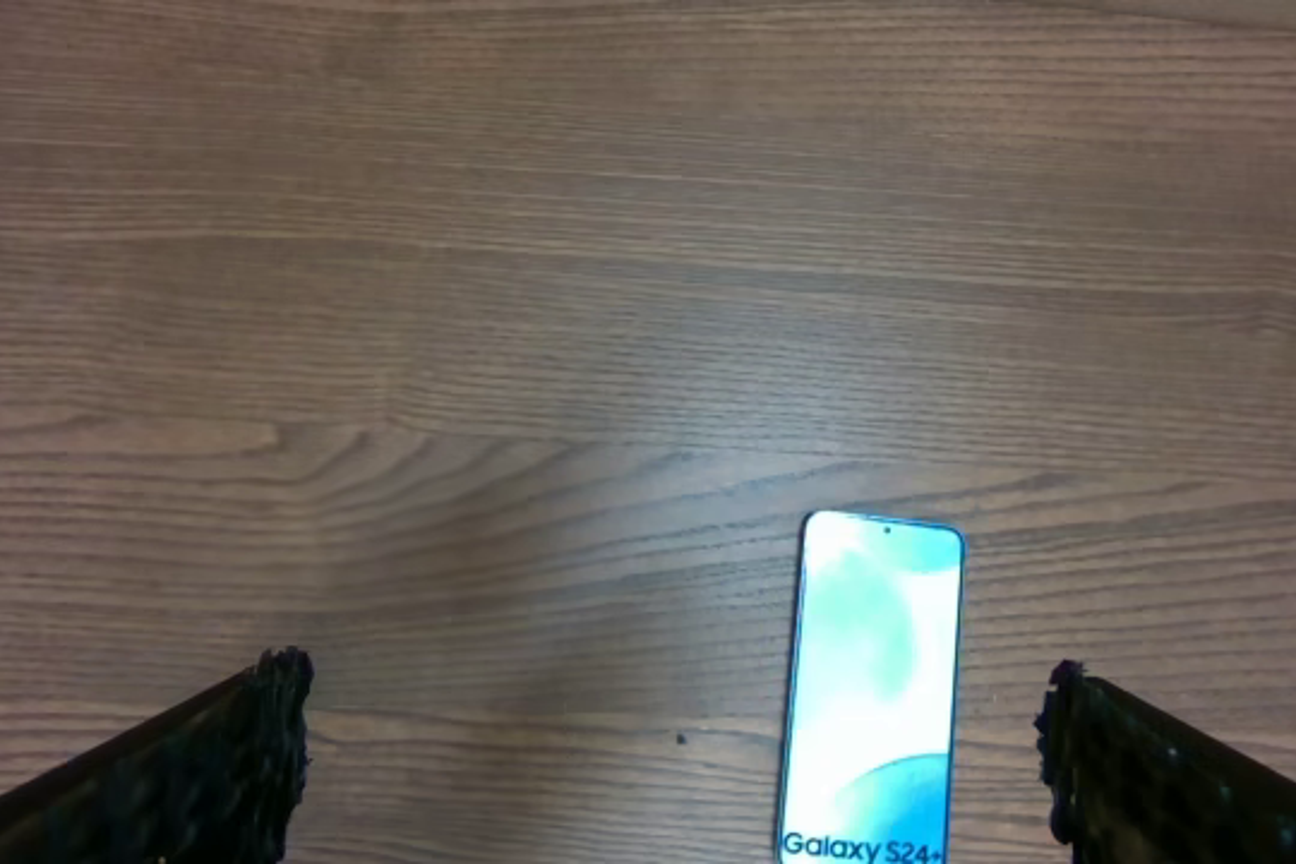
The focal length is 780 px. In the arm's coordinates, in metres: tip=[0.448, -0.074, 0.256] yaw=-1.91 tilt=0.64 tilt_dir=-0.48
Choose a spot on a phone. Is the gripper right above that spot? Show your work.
Phone: pixel (882, 565)
Spot straight below the gripper: (617, 610)
Offset right in the image: about 0.119 m
Offset up in the image: about 0.021 m
Image right, in the arm's axes = (cos(yaw), sin(yaw)) = (cos(-1.91), sin(-1.91)) = (-0.333, -0.943)
Image up, in the arm's axes = (-sin(yaw), cos(yaw)) = (0.943, -0.333)
Move = offset right * image right + offset up * image up = 0.119 * (-0.333, -0.943) + 0.021 * (0.943, -0.333) = (-0.020, -0.119) m
Goal = tip + move = (0.448, -0.074) + (-0.020, -0.119) = (0.428, -0.193) m
Distance to move = sqrt((-0.020)^2 + (-0.119)^2) = 0.121 m
Lined up (within 0.02 m)? 0.121 >= 0.02, so no
